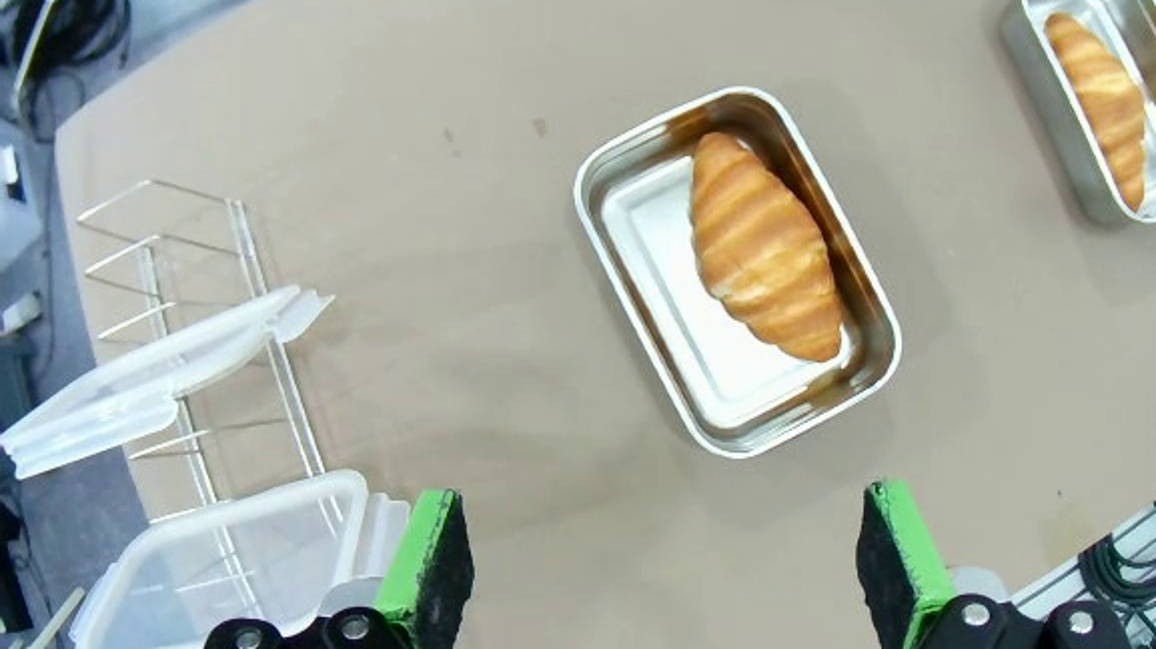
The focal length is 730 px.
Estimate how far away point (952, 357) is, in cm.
42.9
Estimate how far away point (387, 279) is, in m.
0.435
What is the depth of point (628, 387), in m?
0.429
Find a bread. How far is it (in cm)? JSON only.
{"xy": [758, 243], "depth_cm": 38.9}
